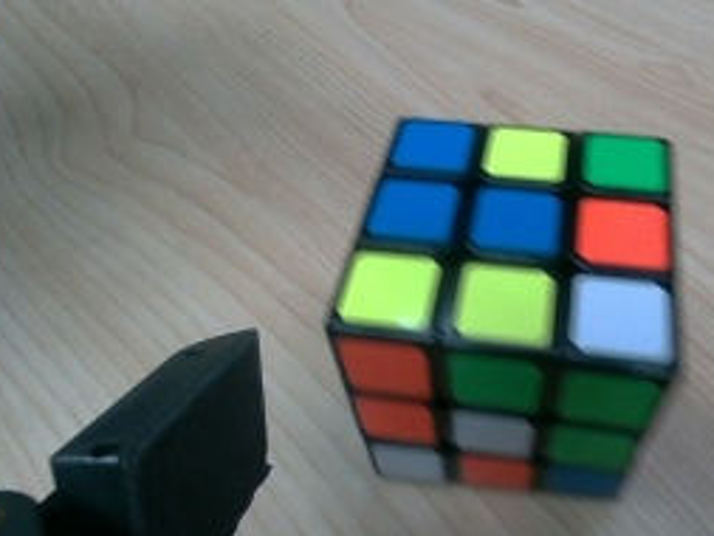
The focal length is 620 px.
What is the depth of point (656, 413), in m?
0.100
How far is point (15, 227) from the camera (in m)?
0.196
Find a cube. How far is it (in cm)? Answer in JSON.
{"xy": [500, 328], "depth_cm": 9.4}
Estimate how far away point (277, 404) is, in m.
0.154
